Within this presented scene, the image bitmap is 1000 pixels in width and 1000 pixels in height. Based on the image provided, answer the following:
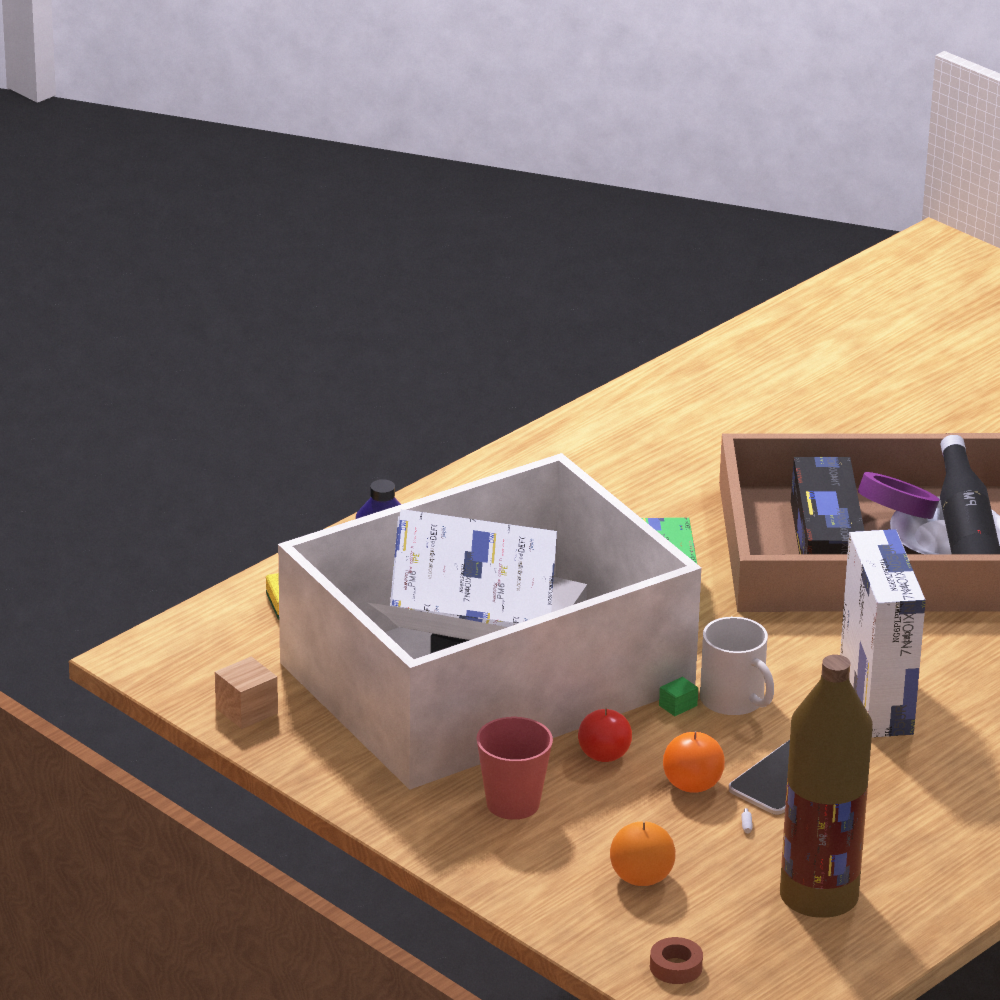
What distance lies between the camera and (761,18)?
7.040 meters

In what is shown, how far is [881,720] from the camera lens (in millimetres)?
4673

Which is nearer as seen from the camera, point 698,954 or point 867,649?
point 698,954

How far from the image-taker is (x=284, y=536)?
20.608ft

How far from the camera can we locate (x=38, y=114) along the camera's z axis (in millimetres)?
7512

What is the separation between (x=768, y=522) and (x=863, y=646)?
43.8 cm

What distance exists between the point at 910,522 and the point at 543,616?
679mm

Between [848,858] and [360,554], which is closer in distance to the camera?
[848,858]

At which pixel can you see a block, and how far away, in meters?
[678,696], 4.701 meters

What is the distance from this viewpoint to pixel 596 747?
460.3 cm

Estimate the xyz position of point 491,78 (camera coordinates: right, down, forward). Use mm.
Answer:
(-15, -769, 7268)

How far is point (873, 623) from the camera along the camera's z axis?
460.8 cm

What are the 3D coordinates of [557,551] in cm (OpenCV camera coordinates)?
(7.1, 6.4, 494.4)

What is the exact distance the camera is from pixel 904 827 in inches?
178.62

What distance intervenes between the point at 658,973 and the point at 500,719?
1.309 ft

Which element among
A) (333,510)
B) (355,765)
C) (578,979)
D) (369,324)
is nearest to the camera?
(578,979)

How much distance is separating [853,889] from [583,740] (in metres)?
0.395

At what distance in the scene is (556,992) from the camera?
5337 millimetres

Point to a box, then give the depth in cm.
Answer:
(824, 505), 498.3 cm
